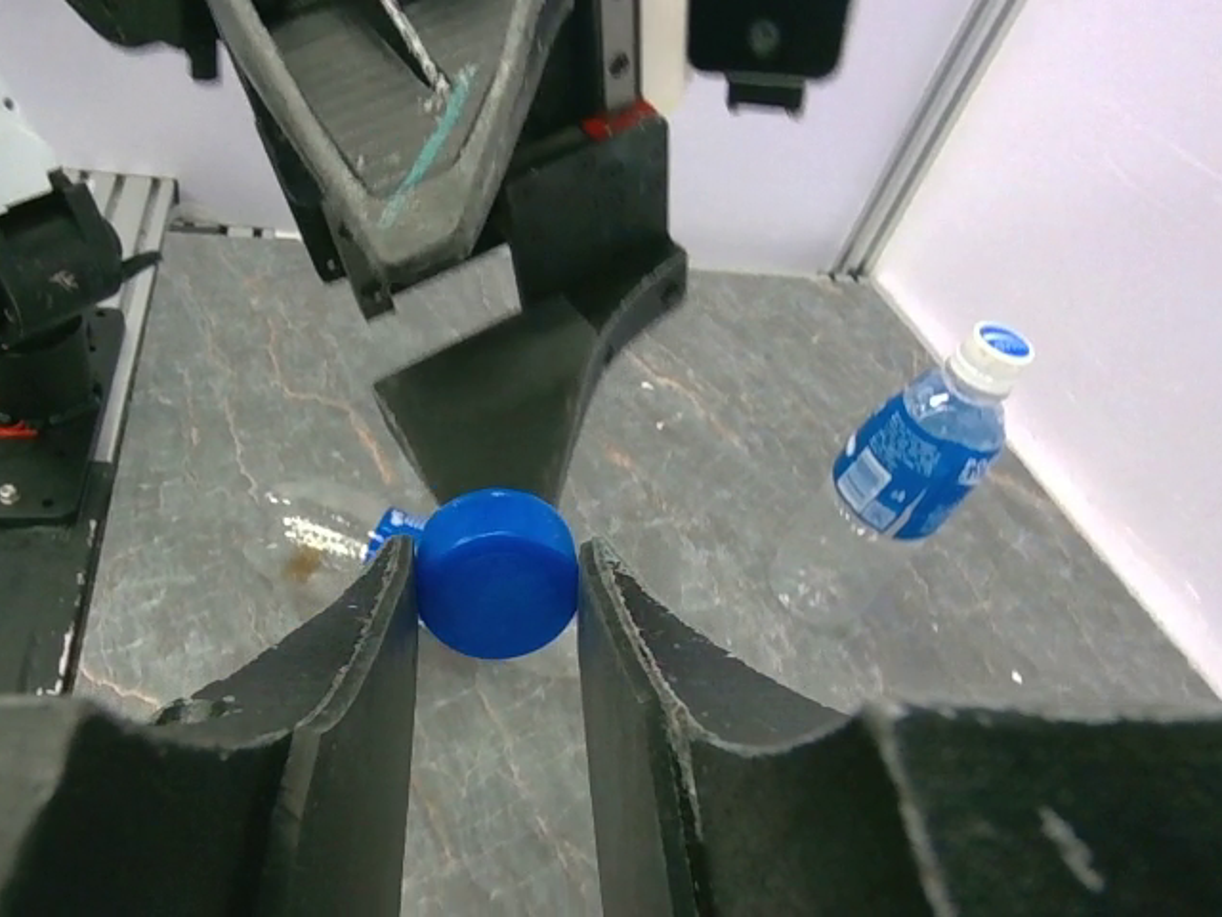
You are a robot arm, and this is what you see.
> A time-of-flight sensor at the camera times light round trips. Which gives the longer round trip: the bottle located at (909, 467) or the blue cap located at (499, 572)?
the bottle
> A rangefinder aimed at the blue cap located at (499, 572) accidentally measured the bottle located at (909, 467) instead. Is the resulting reading for the blue cap located at (499, 572) too high or too low?
too high
> Would denying that the bottle located at (909, 467) is to the left of the blue cap located at (499, 572) be a mistake?
no
